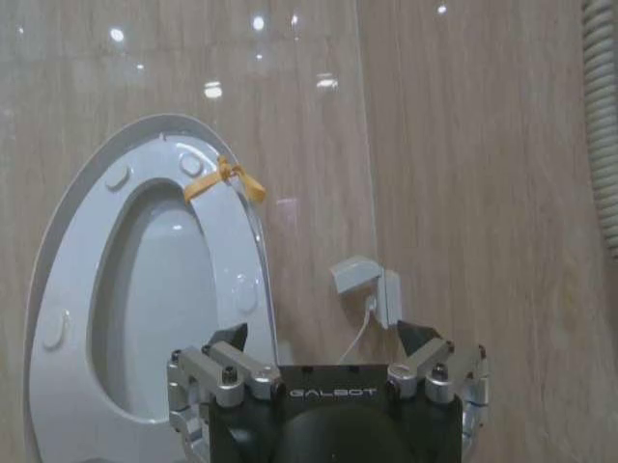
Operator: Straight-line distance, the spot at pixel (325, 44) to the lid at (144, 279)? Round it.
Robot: 67 cm
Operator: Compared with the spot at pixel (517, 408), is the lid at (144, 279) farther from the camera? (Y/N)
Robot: Y
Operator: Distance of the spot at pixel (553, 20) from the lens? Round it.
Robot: 33 cm
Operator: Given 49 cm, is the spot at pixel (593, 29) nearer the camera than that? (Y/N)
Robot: Y
